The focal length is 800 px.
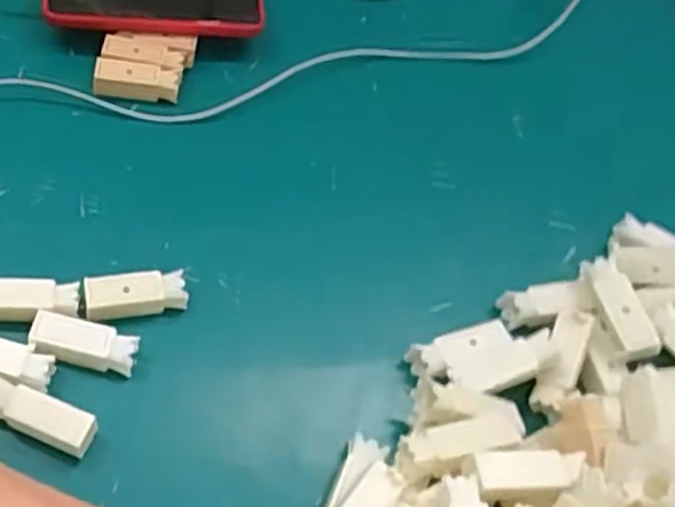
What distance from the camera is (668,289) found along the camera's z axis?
56.5 centimetres

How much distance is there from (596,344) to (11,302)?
0.353m

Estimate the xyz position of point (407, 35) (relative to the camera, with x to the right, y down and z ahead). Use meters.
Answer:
(0.052, -0.177, 0.665)

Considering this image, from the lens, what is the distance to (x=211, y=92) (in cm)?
58.9

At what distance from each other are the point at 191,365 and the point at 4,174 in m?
0.186

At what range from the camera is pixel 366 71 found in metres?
0.629

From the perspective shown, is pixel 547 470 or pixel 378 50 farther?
pixel 378 50

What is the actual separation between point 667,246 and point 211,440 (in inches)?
12.83

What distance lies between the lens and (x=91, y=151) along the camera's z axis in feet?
1.768

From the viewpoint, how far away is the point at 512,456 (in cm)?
44.1

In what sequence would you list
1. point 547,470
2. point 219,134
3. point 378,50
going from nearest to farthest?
point 547,470
point 219,134
point 378,50

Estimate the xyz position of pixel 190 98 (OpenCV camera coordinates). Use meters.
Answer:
(-0.111, -0.116, 0.584)

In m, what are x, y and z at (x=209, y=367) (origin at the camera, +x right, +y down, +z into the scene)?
(-0.079, 0.068, 0.482)

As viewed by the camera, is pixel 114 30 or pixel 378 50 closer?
pixel 114 30

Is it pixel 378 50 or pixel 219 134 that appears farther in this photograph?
pixel 378 50

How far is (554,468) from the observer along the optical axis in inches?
17.37

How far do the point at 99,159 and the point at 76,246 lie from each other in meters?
0.076

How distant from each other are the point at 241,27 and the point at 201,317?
23.3 centimetres

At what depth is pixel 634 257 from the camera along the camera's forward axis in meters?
0.570

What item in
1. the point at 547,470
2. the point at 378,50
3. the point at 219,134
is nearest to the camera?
the point at 547,470

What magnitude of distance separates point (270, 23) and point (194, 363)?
29.9cm

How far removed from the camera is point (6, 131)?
531 mm

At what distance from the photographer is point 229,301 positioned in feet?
1.664
